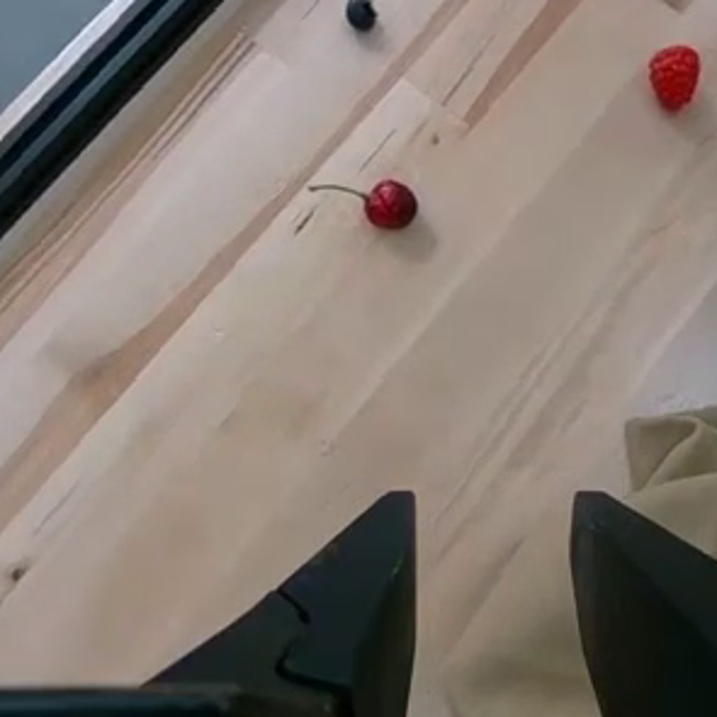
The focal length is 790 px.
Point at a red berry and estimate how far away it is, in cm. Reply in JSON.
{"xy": [676, 61], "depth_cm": 35.9}
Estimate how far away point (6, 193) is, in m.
0.35
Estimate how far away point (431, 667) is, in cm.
32.4
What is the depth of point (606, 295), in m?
0.36
